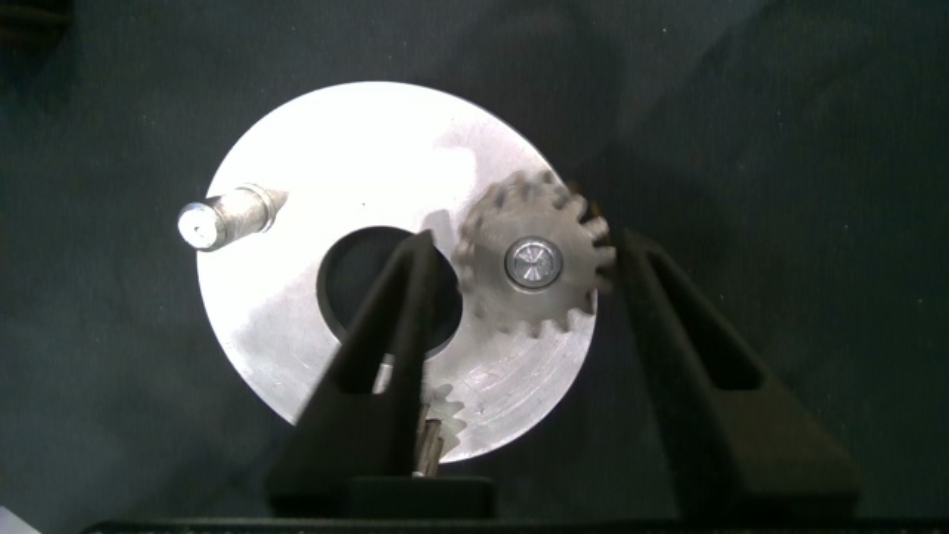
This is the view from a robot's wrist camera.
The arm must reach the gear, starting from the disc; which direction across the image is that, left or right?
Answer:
Right.
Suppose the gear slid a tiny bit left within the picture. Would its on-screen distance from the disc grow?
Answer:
No.
